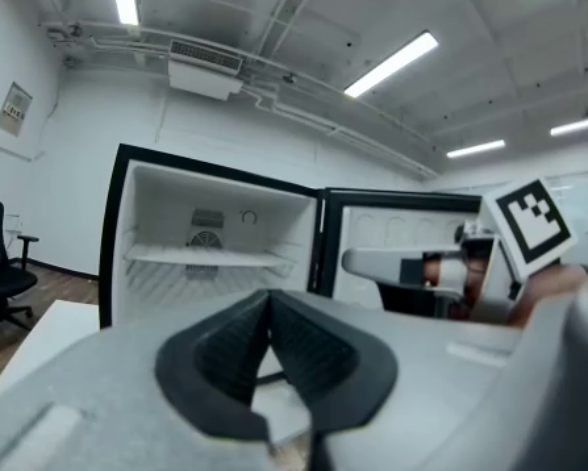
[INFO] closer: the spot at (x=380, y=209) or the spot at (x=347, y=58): the spot at (x=380, y=209)
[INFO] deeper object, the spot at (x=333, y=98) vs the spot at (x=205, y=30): the spot at (x=333, y=98)
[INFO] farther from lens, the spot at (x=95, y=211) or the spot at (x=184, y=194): the spot at (x=95, y=211)
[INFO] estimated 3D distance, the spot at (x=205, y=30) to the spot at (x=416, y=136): 4.63 meters
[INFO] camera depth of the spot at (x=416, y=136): 3.94 meters
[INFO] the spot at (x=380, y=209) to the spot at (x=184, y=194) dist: 0.45 meters
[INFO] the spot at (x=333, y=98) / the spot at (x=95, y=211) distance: 4.05 meters
